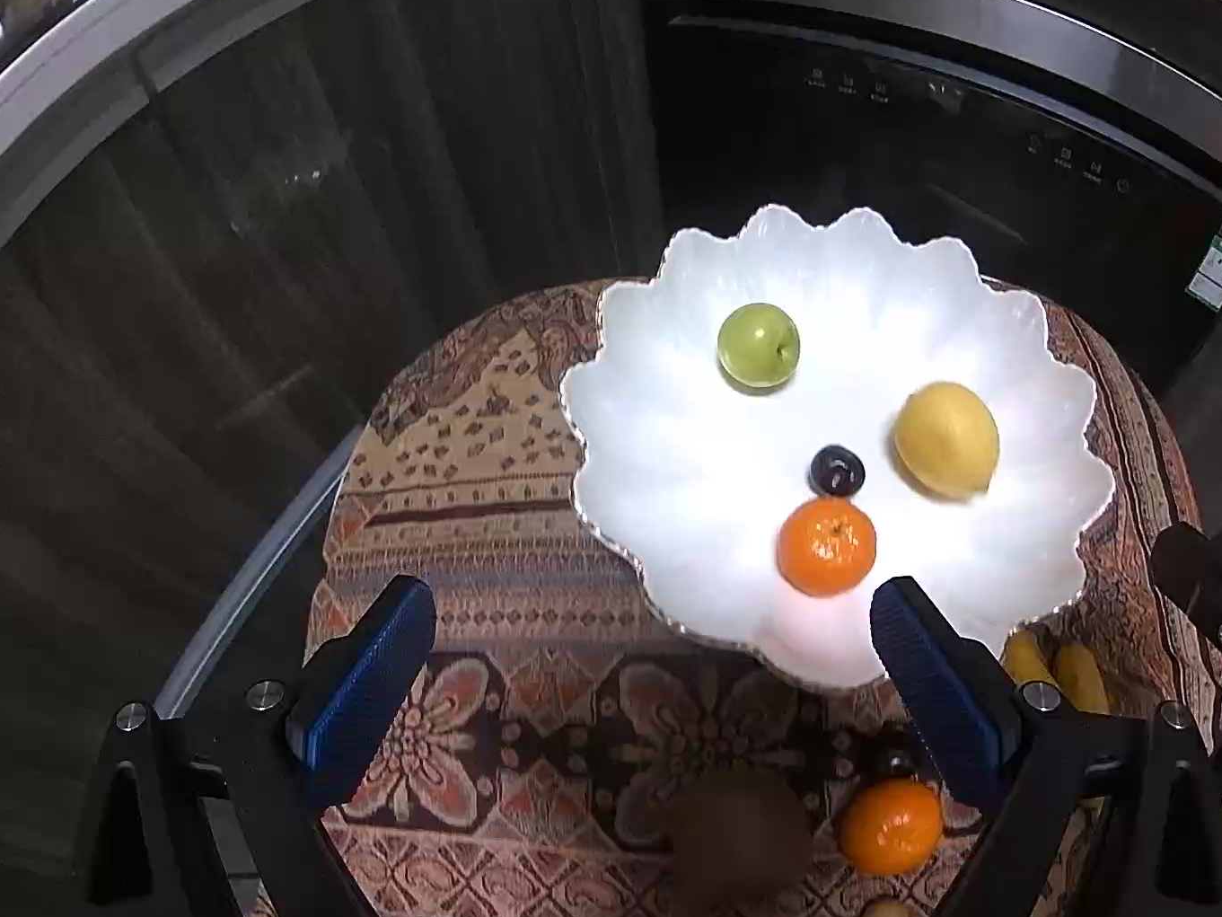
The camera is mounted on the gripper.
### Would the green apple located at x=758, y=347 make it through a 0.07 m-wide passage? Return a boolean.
true

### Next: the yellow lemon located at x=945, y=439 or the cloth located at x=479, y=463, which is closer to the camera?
the yellow lemon

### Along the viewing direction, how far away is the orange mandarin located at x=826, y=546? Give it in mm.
231 mm

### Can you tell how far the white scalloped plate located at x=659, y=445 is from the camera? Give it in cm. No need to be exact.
29 cm

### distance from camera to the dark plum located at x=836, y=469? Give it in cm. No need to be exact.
27 cm

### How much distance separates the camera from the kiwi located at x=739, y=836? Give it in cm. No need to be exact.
16 cm

